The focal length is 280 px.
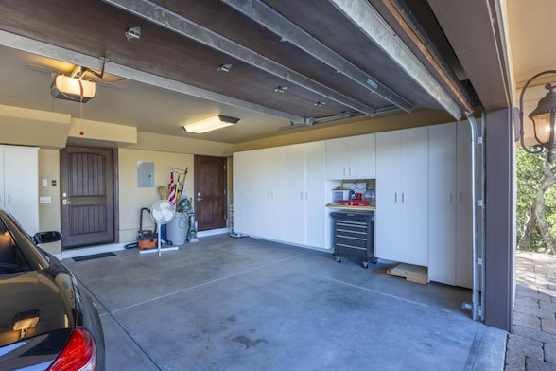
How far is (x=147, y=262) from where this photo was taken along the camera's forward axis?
4996 mm

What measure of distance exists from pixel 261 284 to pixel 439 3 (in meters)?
3.50

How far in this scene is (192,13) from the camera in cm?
171

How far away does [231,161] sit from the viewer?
8.27 metres

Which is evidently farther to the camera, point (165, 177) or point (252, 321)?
point (165, 177)

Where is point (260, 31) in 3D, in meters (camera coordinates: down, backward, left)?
(-1.06, -1.93, 0.12)

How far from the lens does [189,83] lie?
2796mm

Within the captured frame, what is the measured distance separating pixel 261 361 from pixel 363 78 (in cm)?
253

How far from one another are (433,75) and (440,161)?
2014 mm

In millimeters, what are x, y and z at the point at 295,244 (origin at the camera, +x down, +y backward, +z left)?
(1288, -5935, -388)

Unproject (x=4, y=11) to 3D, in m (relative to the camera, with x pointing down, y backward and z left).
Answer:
(-1.04, -1.73, 1.64)

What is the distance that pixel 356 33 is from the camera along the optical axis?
1.81 meters

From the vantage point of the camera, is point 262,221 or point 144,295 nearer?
point 144,295

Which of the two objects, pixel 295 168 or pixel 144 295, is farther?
pixel 295 168

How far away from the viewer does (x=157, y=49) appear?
7.22 ft

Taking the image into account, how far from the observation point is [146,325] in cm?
273

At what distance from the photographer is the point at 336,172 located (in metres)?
4.96

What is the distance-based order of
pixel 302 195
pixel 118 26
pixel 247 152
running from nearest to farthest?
pixel 118 26
pixel 302 195
pixel 247 152

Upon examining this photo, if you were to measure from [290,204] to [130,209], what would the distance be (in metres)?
3.67

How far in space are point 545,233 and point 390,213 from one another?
825 cm

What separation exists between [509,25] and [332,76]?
1395mm

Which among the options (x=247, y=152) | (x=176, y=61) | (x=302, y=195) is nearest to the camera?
(x=176, y=61)

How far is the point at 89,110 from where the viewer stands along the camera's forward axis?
14.3ft
